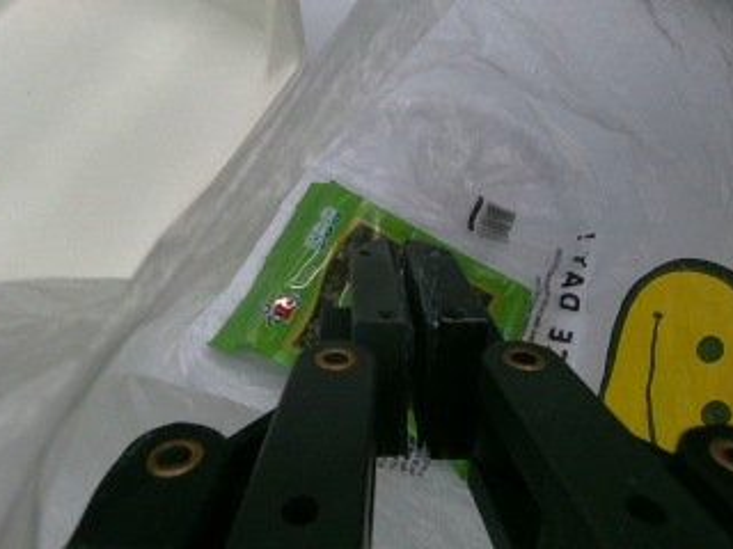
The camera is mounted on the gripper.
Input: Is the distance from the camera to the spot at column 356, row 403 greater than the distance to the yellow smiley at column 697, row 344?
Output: No
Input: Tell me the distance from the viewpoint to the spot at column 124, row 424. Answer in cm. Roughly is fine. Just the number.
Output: 24
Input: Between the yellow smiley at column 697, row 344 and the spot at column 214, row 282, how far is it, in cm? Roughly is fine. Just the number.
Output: 29
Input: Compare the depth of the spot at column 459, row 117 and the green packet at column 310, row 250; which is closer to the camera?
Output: green packet at column 310, row 250
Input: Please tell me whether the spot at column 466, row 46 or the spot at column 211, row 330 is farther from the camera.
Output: spot at column 466, row 46
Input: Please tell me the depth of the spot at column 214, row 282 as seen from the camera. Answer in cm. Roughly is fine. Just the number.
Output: 27
